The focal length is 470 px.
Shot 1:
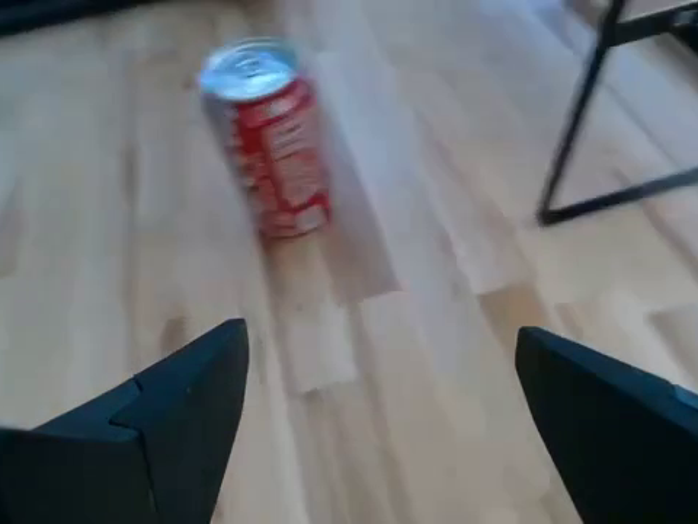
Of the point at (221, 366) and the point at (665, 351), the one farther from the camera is the point at (665, 351).
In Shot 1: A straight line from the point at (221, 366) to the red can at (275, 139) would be 19.9 cm long.
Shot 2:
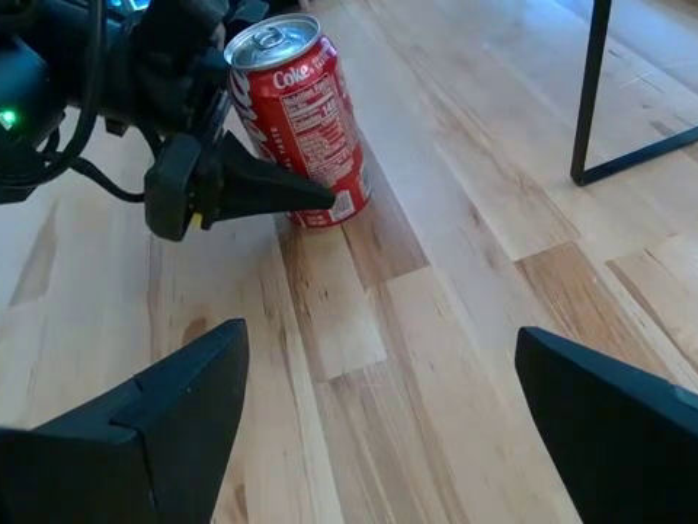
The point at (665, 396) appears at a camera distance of 7.1 cm.
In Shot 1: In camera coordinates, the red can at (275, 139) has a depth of 26.2 cm.
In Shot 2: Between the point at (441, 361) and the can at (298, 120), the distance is 15.3 cm.
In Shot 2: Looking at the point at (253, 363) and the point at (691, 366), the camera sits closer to the point at (691, 366).
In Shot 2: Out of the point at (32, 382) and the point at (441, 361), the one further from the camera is the point at (32, 382).
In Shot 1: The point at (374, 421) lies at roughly 26.8 cm from the camera.
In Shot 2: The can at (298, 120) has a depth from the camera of 26.3 cm.
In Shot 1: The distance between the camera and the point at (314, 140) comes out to 28.3 cm.
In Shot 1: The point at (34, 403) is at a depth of 29.1 cm.
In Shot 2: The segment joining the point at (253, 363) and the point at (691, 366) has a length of 22.4 cm.
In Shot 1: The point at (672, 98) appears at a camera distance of 38.9 cm.
